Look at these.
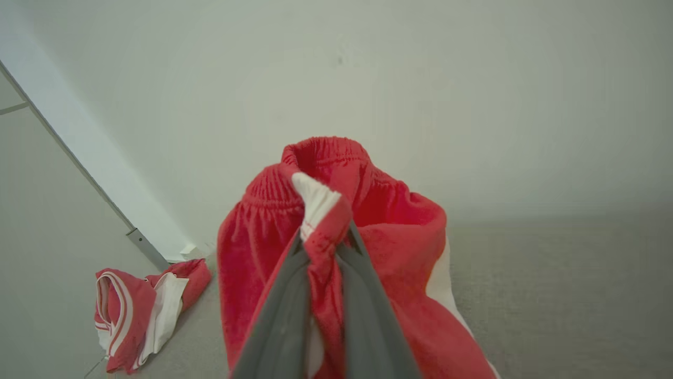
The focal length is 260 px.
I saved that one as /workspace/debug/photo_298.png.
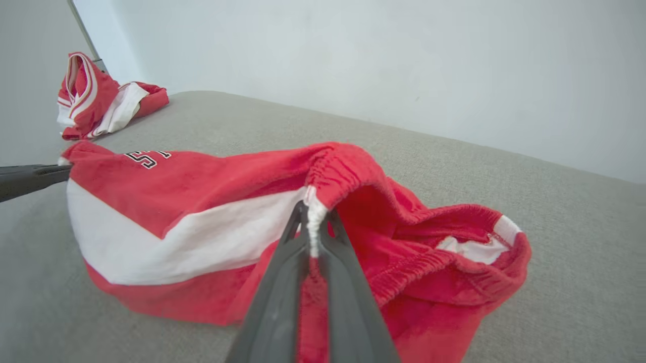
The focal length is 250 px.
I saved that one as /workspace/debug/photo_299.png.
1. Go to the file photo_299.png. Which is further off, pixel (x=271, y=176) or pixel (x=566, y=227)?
Looks like pixel (x=566, y=227).
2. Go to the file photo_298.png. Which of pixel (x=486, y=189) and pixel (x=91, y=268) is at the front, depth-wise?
Pixel (x=486, y=189) is nearer.
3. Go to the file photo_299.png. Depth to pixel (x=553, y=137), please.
It's about 16.9 inches away.
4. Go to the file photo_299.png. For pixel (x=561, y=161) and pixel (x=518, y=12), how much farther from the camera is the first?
Pixel (x=561, y=161) is farther by 2.7 inches.
